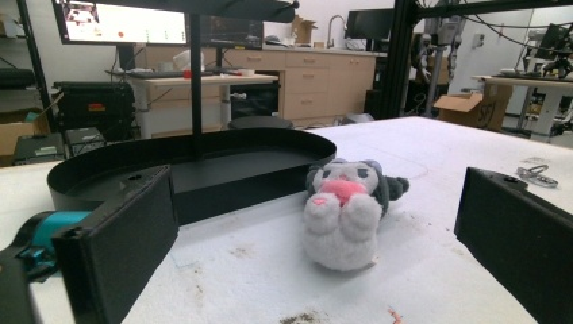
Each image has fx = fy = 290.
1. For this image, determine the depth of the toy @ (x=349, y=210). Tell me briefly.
The toy @ (x=349, y=210) sits about 17.5 centimeters away.
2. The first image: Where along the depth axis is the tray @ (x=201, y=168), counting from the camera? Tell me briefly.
Close to 35.2 centimeters.
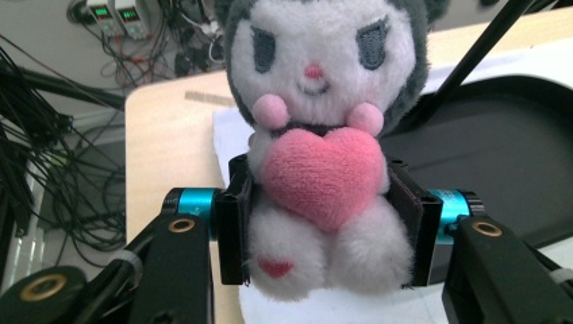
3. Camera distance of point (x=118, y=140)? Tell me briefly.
103.0 centimeters, roughly.
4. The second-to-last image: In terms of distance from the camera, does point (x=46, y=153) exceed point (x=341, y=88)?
no
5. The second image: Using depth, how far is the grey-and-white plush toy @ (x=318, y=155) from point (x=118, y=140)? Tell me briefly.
It's about 114.4 centimeters.
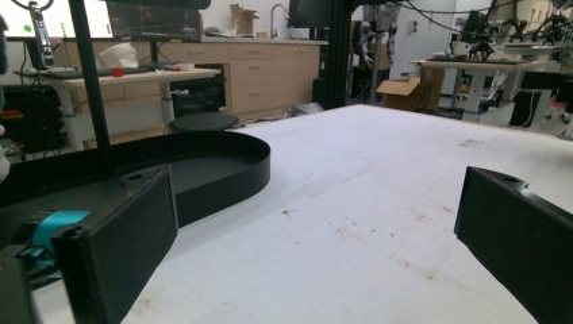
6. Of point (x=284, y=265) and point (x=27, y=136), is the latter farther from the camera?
yes
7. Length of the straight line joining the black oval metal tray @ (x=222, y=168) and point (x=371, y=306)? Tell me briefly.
Roughly 22.8 centimeters.
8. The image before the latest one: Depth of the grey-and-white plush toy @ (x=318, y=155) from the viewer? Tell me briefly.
Estimated at 5.9 centimeters.
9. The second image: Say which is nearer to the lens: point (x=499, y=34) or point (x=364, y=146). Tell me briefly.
It's point (x=364, y=146).
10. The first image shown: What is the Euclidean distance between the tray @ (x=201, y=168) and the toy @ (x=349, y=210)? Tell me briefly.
approx 22.6 centimeters
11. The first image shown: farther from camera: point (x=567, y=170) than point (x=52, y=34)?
no
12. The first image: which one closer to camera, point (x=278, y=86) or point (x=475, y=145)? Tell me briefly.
Going with point (x=475, y=145).
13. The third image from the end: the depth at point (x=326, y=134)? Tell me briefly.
It's roughly 53.3 centimeters from the lens.
